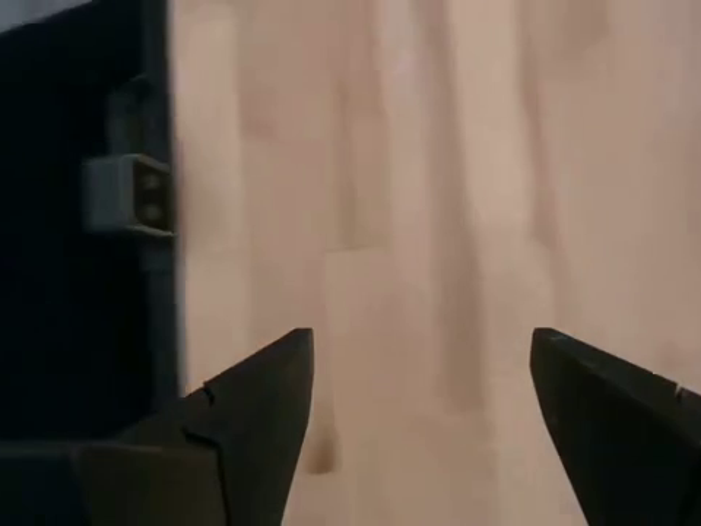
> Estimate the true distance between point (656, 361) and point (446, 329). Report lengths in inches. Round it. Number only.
5
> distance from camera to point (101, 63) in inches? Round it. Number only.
12
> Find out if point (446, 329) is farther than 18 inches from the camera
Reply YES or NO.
NO.
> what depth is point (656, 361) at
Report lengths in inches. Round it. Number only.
10
